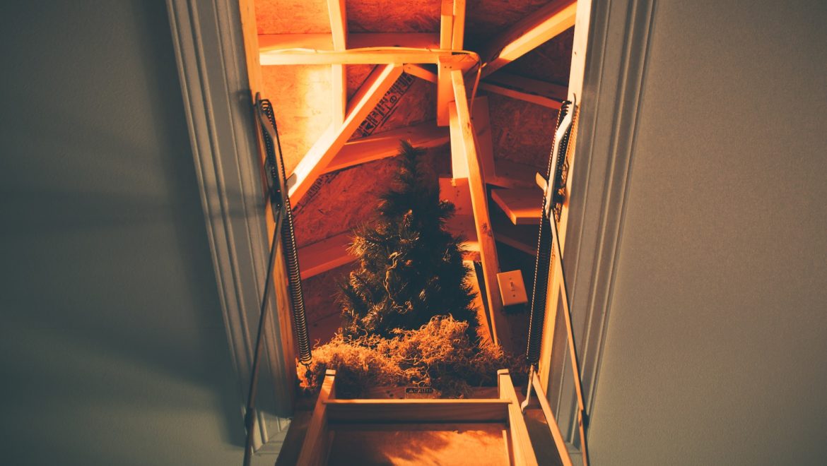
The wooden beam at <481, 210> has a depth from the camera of 233 cm.
